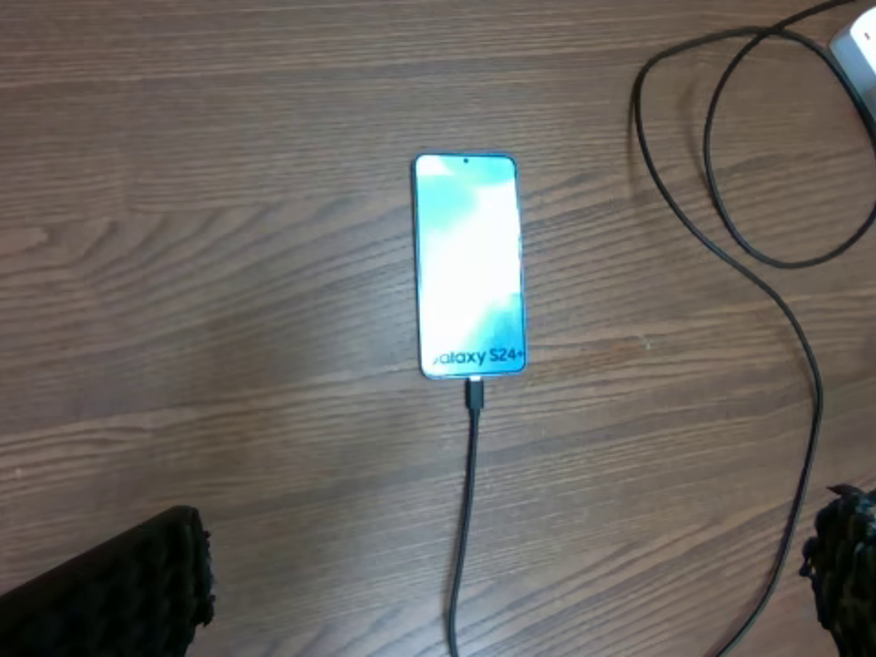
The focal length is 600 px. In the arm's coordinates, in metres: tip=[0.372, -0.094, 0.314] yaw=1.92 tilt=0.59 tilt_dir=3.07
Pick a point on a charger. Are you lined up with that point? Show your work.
Charger: at (468, 493)
Going straight down, the gripper lands at: (367, 410)
Gap right in the image ≈ 0.071 m
Gap up in the image ≈ -0.058 m
Image right, in the arm's axes = (cos(yaw), sin(yaw)) = (cos(1.92), sin(1.92)) = (-0.342, 0.940)
Image up, in the arm's axes = (-sin(yaw), cos(yaw)) = (-0.940, -0.342)
Move = gap right × image right + gap up × image up = 0.071 × (-0.342, 0.940) + (-0.058) × (-0.940, -0.342) = (0.030, 0.087) m
Target = tip + move = (0.372, -0.094) + (0.030, 0.087) = (0.402, -0.007) m
Distance to move = √(0.030² + 0.087²) = 0.092 m
Lined up (within 0.02 m)? 0.092 ≥ 0.02, so no
